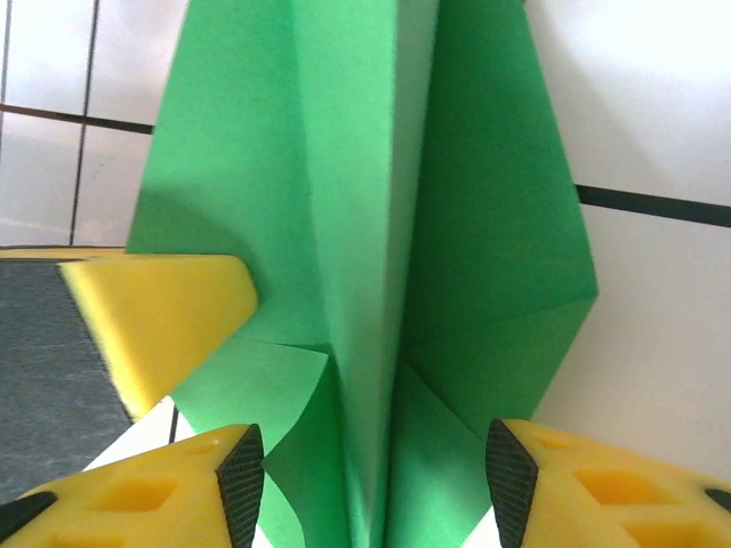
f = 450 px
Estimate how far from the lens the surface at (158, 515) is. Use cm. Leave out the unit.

5.9

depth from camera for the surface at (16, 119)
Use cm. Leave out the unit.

25.7

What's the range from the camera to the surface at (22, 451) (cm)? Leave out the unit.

8.9

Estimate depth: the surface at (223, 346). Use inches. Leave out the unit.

4.6

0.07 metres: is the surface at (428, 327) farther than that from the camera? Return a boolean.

True

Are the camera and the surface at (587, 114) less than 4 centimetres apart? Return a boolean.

False

